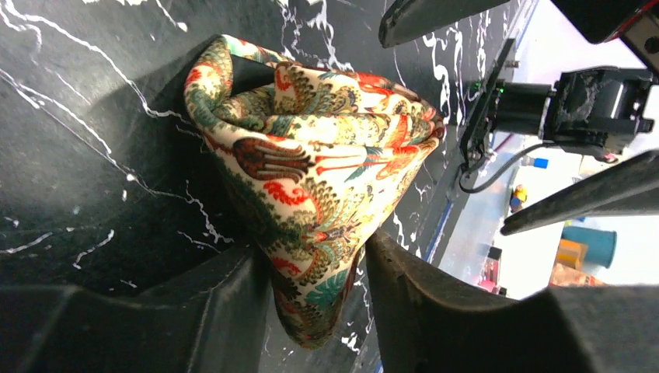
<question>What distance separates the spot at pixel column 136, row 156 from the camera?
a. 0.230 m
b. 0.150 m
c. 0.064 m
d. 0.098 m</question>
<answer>d. 0.098 m</answer>
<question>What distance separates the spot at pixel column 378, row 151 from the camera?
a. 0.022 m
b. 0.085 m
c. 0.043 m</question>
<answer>b. 0.085 m</answer>
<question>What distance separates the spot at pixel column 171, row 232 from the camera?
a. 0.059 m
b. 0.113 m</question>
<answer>b. 0.113 m</answer>
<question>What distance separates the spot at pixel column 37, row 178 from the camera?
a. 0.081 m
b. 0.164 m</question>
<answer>a. 0.081 m</answer>
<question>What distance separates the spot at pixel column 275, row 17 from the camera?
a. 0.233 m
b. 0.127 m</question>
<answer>b. 0.127 m</answer>
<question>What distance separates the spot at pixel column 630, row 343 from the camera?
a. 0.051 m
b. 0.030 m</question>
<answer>b. 0.030 m</answer>
